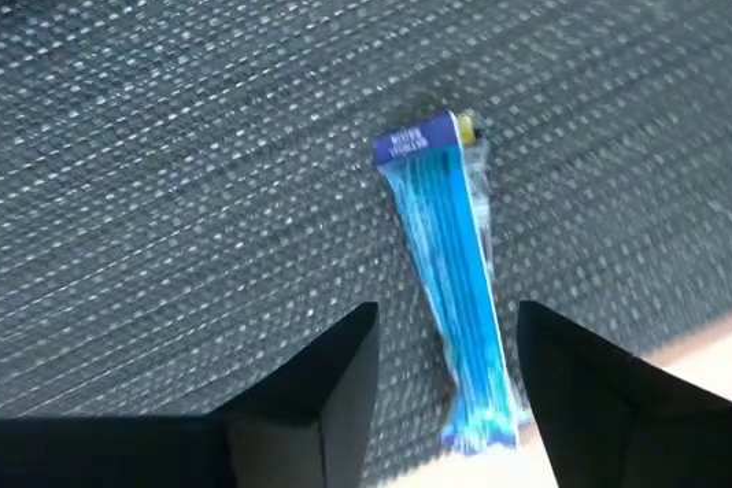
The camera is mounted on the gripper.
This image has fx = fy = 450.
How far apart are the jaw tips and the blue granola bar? ~53 mm
